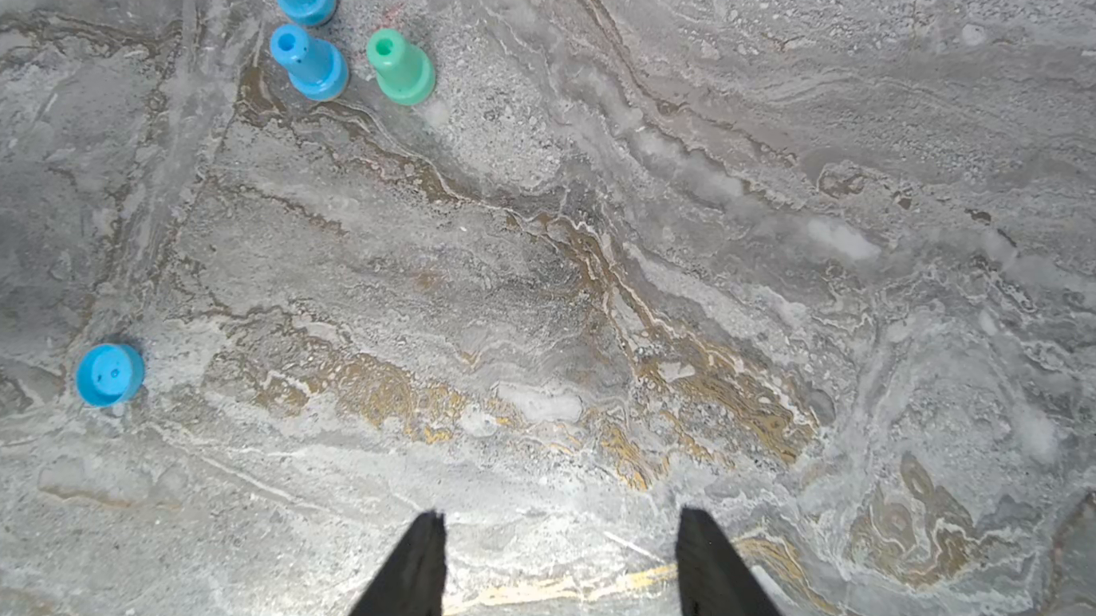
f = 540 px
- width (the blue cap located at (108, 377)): 0.031m
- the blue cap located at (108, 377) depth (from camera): 0.246m
